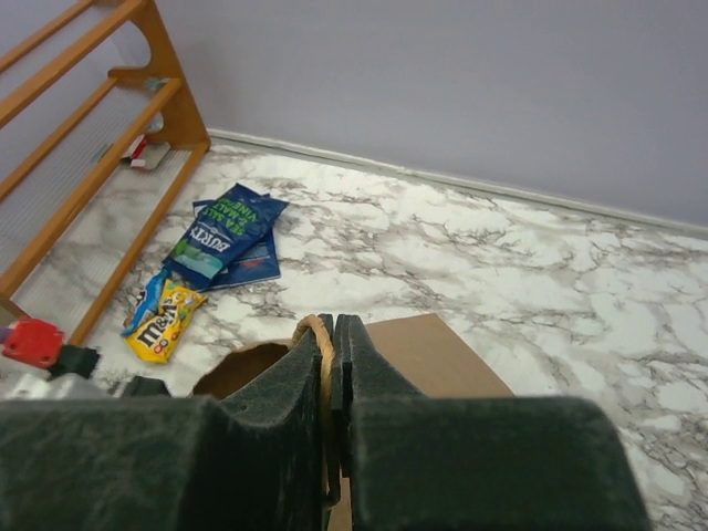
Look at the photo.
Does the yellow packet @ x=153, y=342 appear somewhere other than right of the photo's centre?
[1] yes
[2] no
[1] yes

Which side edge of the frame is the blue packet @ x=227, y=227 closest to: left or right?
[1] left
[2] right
[1] left

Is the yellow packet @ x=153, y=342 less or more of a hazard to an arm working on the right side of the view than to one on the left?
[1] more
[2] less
[2] less

